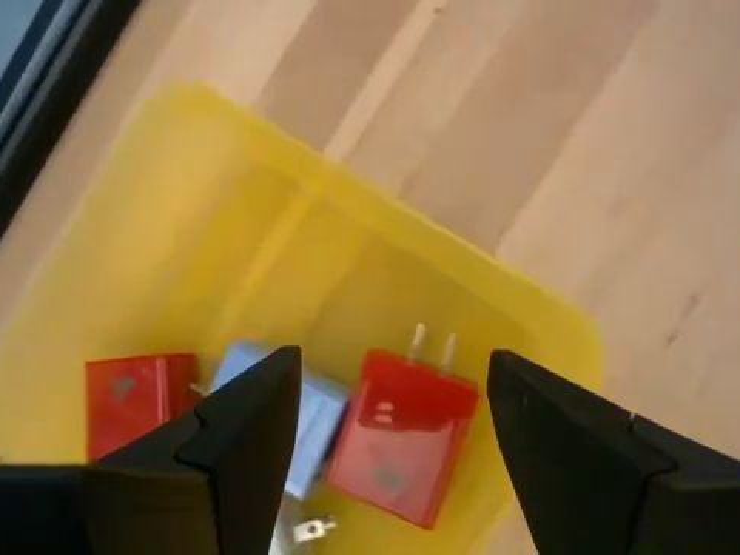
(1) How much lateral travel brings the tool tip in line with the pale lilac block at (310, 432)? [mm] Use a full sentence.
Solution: To be in line with the pale lilac block at (310, 432), the fingertips should slide 24 mm left.
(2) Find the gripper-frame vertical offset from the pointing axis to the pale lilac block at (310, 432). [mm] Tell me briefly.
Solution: Shift 66 mm down.
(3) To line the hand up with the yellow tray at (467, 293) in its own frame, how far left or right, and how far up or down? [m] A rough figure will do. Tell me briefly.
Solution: It's 0.04 m right and 0.02 m down.
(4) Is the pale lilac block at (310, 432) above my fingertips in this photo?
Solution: No.
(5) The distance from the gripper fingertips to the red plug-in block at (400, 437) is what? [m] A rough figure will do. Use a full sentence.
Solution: The distance from the fingertips to the red plug-in block at (400, 437) is 0.09 m.
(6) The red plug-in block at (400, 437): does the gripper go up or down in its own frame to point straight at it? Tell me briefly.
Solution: It's down in the gripper's frame.
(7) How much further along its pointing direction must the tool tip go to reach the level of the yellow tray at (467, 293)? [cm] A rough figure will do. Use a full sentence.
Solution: Depth-wise, along the approach, the yellow tray at (467, 293) lies in front of the fingers by 10 cm.
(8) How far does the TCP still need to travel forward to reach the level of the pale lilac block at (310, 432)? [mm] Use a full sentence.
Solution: The along-axis distance from the fingertips to the pale lilac block at (310, 432) works out to 66 mm.
